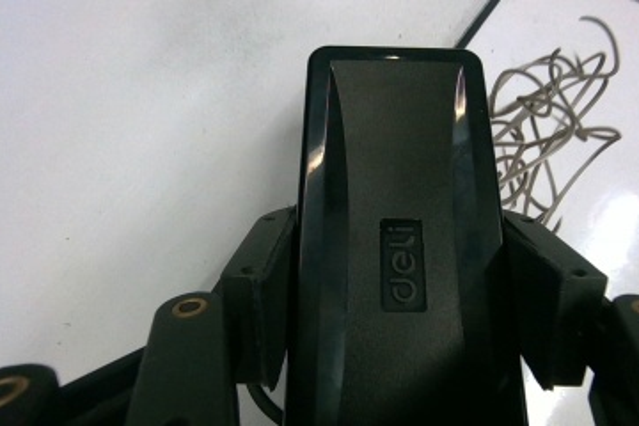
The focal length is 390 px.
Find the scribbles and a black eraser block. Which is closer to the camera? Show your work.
Scribbles: at (547, 134), depth ≈ 13.6 cm
Black eraser block: at (398, 240), depth ≈ 8.0 cm
Comparison: 8.0 < 13.6
Answer: black eraser block
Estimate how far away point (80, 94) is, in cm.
14.6
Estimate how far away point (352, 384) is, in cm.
7.0
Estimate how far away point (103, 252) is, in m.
0.12
